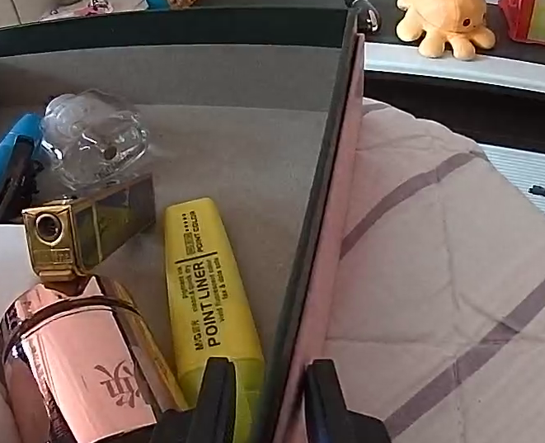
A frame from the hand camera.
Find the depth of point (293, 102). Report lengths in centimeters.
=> 24.3 cm
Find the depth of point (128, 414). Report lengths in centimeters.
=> 10.8 cm
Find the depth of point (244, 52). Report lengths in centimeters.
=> 23.1 cm
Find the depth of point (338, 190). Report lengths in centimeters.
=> 16.1 cm
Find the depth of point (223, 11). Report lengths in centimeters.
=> 21.9 cm
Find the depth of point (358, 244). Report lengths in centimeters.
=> 18.7 cm
